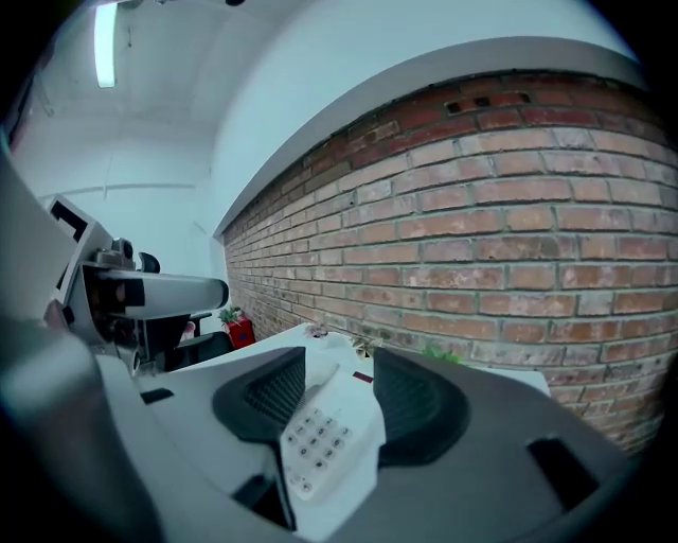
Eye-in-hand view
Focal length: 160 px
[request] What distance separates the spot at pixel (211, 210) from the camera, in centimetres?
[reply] It's roughly 153.7 centimetres from the lens.
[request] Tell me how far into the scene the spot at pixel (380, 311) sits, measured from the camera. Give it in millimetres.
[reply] Its depth is about 438 millimetres.
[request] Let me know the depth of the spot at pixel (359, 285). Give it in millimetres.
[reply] Close to 478 millimetres.
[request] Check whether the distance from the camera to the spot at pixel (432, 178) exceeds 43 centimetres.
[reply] no
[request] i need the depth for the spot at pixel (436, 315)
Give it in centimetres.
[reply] I'd say 33.7 centimetres.
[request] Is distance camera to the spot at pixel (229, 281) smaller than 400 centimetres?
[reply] yes
